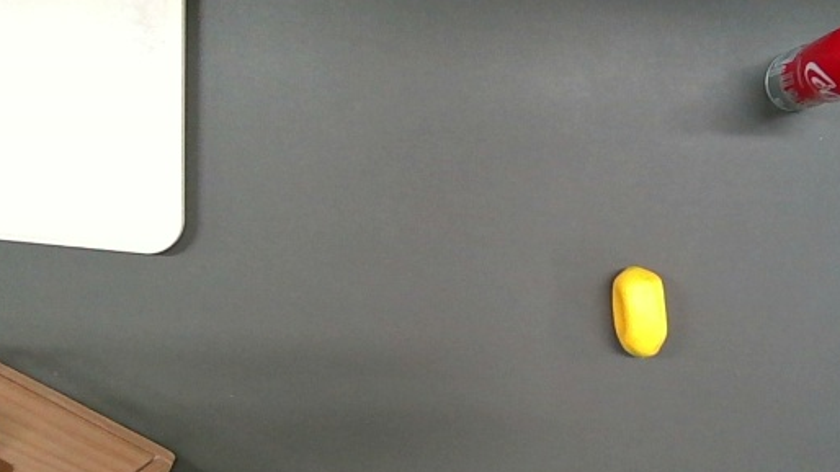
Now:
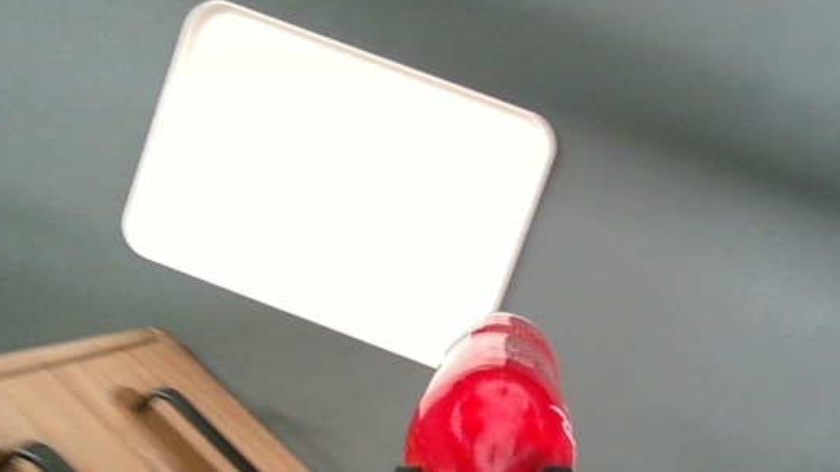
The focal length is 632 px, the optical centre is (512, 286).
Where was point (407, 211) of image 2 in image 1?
[63, 90]
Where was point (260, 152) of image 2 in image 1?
out of view
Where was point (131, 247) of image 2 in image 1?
out of view
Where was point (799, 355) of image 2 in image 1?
[522, 129]
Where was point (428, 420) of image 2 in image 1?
moved
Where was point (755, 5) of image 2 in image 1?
out of view
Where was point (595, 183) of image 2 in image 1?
[247, 2]
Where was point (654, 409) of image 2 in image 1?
[388, 230]
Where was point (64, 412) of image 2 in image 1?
out of view
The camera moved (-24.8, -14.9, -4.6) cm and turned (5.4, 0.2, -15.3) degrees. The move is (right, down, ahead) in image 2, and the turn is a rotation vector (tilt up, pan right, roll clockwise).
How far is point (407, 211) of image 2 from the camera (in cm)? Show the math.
Same point in image 1: (63, 90)
Lens distortion: small
Corrected for the turn = (63, 90) rotated by (-5.4, -0.2, 15.3) degrees = (132, 45)
Disparity in x = 132 - 407 = -275 px
Pixels from centre = 132 - 512 = -380 px
Depth = (focal length * move right - pixels from centre * move ahead) / disparity = (632 * (-24.8) - (-380) * (-4.6)) / (-275) = (-15673.6 - 1748) / (-275) = -17421.6 / (-275) = 63.4 cm
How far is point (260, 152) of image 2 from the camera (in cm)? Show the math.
Same point in image 1: out of view, so can't triangulate
Estimated depth ~ 62.4 cm
